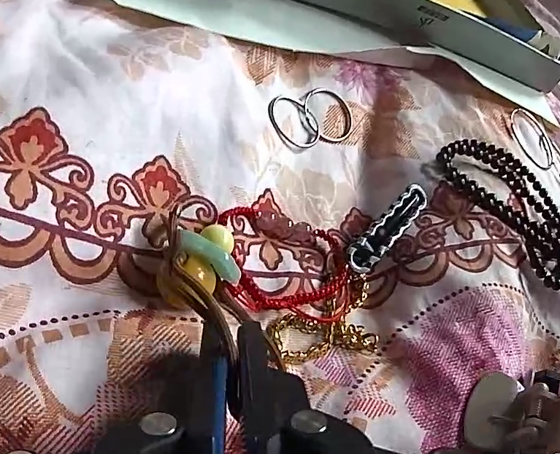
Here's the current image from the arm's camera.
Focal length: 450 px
- spatial distance the surface at <432, 283> to the surface at <45, 211>: 14.9 centimeters
- extra depth of the surface at <432, 283> over the surface at <100, 349>: 7.0 centimeters
- the surface at <45, 211> depth: 11.6 centimeters
- distance from the surface at <391, 4> to the surface at <491, 304>: 17.7 centimeters
- camera-to-surface at <405, 174> distance: 21.8 centimeters
- farthest of the surface at <391, 4> and the surface at <491, 304>: the surface at <391, 4>
- camera depth of the surface at <373, 395>: 14.7 centimeters
